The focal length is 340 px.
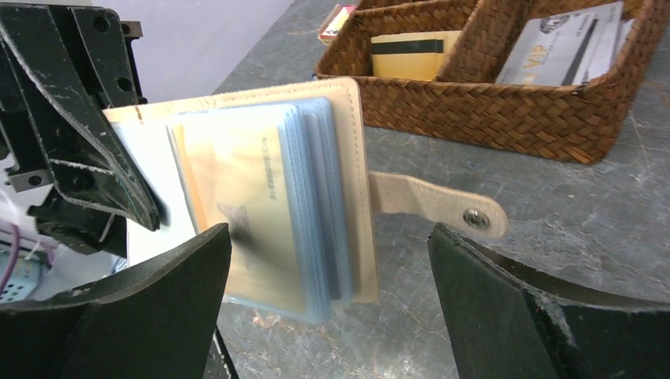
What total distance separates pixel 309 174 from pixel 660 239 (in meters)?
0.223

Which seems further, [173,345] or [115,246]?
[115,246]

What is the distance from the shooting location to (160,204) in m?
0.166

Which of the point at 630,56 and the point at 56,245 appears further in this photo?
the point at 56,245

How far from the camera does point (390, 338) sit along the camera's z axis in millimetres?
262

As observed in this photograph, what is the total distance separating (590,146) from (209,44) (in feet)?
2.308

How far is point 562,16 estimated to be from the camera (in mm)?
303

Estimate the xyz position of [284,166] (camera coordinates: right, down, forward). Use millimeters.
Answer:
(-18, -9, 128)

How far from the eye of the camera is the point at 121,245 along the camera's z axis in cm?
46.5

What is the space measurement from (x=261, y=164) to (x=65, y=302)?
7.8 cm

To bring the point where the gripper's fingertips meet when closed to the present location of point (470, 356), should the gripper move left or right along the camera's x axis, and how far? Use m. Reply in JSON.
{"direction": "right", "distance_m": 0.044}

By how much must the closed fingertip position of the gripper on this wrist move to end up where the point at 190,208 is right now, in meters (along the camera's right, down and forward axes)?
(-0.064, -0.008, 0.007)

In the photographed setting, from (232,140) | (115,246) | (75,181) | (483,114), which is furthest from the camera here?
(115,246)

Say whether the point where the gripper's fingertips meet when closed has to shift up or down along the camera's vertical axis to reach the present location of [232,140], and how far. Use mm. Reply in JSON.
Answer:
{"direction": "up", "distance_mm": 36}

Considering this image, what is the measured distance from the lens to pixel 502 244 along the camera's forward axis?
0.826 feet

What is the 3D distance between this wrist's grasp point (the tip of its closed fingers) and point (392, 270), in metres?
0.157

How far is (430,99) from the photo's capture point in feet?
0.905

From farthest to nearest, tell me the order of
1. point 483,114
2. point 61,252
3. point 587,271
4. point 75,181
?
point 61,252 > point 483,114 > point 587,271 > point 75,181

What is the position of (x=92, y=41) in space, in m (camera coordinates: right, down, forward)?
(-0.126, -0.078, 0.177)

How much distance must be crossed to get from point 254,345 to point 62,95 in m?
0.260

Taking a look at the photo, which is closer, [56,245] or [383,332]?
[383,332]

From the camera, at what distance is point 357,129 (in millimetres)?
131

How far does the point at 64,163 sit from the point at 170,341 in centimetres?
15.0

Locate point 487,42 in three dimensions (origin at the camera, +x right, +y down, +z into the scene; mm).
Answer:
(134, -129, 295)

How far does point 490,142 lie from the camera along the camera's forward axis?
0.282 meters

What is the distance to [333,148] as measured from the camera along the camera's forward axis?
0.129 meters

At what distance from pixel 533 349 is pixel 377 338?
0.213m
